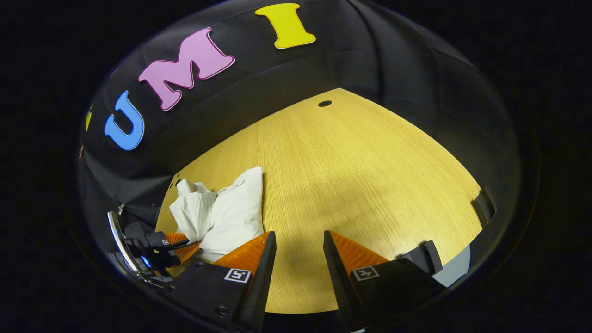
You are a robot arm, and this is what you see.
Q1. Find out if the spot at (x=410, y=125) is farther than 8 inches from the camera
Reply YES or NO.
A1. YES

Q2. Tell me how far into the scene the spot at (x=193, y=201) sits, measured from the camera. Report lengths in inches.
A2. 11.6 inches

Q3. What distance separates the spot at (x=253, y=89) from the camera, in inches?
A3. 20.7 inches

Q4. Tell me how far it is between the spot at (x=315, y=68) and the spot at (x=193, y=201). Report lengths in inches.
A4. 29.1 inches

Q5. What's the camera's distance to the spot at (x=315, y=68), in inches?
A5. 20.6 inches

